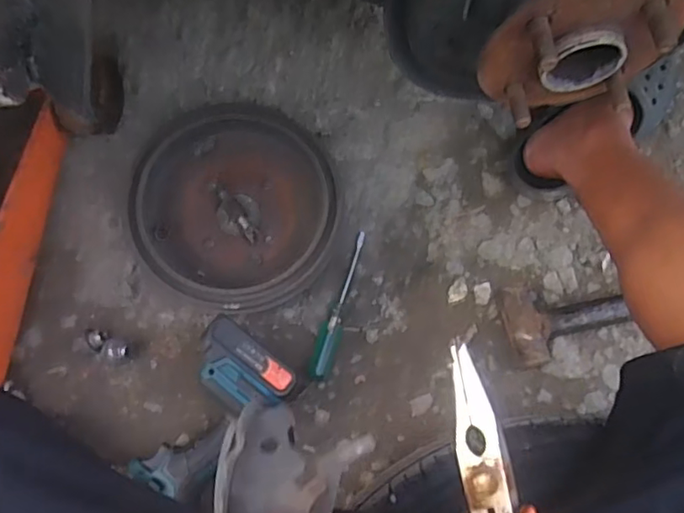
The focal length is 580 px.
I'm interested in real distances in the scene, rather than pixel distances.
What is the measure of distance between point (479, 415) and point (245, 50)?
644 millimetres

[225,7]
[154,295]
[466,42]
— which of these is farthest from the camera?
[225,7]

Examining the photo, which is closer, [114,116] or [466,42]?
[466,42]

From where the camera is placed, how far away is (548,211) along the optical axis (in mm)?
714

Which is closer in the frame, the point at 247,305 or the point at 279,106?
the point at 247,305

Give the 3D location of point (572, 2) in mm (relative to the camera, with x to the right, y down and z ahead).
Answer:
(136, -150, 343)

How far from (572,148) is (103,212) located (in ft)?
1.780

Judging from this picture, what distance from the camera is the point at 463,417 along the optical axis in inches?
8.77

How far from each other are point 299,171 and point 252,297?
0.174 meters

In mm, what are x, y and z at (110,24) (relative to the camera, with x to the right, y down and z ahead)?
(-296, -297, 745)

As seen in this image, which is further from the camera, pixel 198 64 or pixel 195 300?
pixel 198 64

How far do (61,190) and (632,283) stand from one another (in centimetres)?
61.5

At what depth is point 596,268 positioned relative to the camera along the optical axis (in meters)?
0.693

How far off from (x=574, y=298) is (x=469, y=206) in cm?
16.5

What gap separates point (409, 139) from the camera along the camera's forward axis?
2.387 feet

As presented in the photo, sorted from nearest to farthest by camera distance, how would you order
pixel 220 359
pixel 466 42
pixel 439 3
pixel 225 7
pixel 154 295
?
pixel 439 3
pixel 466 42
pixel 220 359
pixel 154 295
pixel 225 7

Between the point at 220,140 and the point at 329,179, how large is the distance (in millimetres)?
148

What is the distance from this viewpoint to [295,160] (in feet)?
2.314

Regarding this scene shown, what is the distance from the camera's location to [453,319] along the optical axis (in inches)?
26.82

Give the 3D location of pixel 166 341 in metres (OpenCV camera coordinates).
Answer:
(-0.200, 0.096, 0.663)

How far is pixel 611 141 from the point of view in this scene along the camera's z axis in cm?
60.7

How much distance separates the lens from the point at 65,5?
42.3 cm

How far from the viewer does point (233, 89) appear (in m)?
0.737
